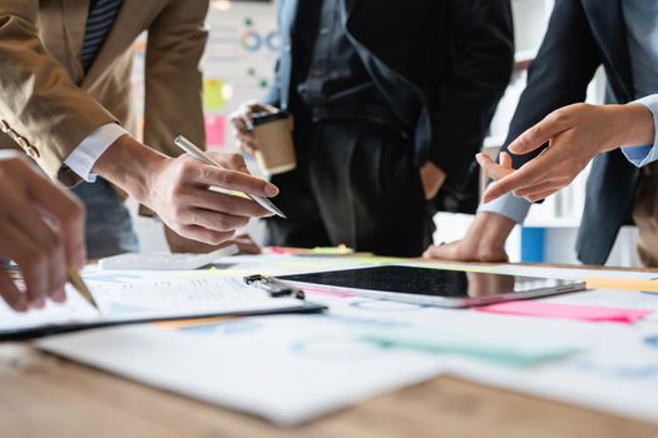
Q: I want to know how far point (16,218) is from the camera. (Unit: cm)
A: Depth: 74 centimeters.
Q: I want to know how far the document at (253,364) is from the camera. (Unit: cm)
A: Depth: 66 centimeters.
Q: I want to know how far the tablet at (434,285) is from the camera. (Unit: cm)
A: Depth: 93 centimeters.
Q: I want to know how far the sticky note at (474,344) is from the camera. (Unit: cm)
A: Depth: 70 centimeters.
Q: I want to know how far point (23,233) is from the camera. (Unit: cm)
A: Depth: 74 centimeters.
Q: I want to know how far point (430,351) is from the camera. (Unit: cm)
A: Depth: 69 centimeters.
